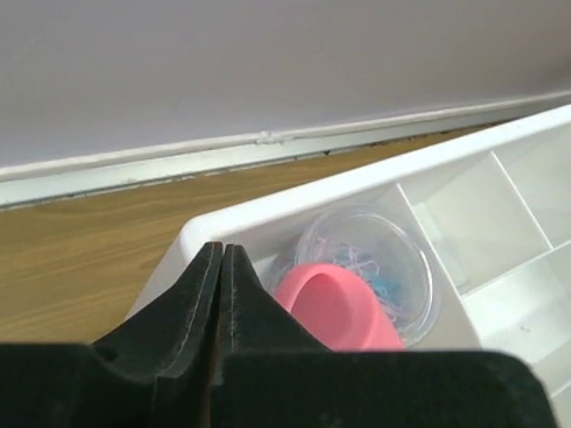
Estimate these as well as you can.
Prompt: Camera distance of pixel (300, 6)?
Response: 14.8 in, roughly.

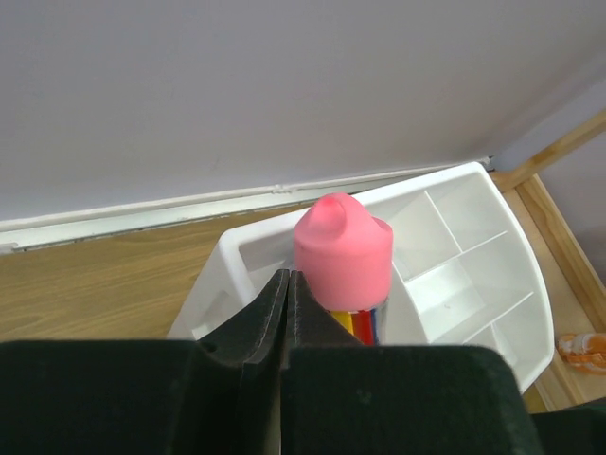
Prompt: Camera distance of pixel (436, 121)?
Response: 22.0 in, roughly.

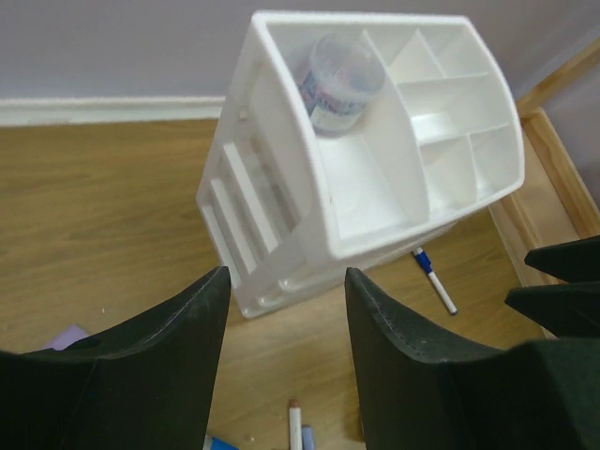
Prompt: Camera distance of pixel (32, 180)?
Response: 15.6 in, roughly.

